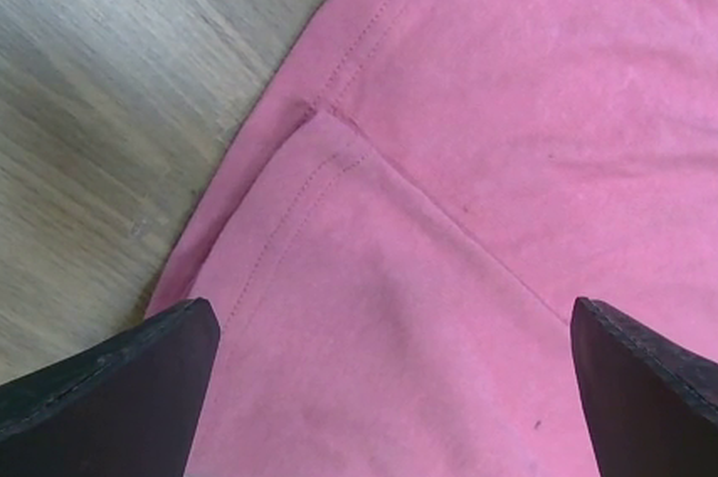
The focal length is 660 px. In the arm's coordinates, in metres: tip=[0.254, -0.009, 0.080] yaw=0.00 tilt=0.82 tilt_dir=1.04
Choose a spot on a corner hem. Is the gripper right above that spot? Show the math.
Corner hem: pixel (311, 148)
Spot straight below the gripper: (294, 252)
Gap right in the image ≈ 0.007 m
Gap up in the image ≈ 0.033 m
Image right, in the arm's axes = (cos(yaw), sin(yaw)) = (cos(0.00), sin(0.00)) = (1.000, 0.000)
Image up, in the arm's axes = (-sin(yaw), cos(yaw)) = (0.000, 1.000)
Move = gap right × image right + gap up × image up = 0.007 × (1.000, 0.000) + 0.033 × (0.000, 1.000) = (0.007, 0.033) m
New position = tip + move = (0.254, -0.009) + (0.007, 0.033) = (0.261, 0.024) m
Distance to move = √(0.007² + 0.033²) = 0.034 m
Lined up (within 0.02 m)? 0.034 ≥ 0.02, so no
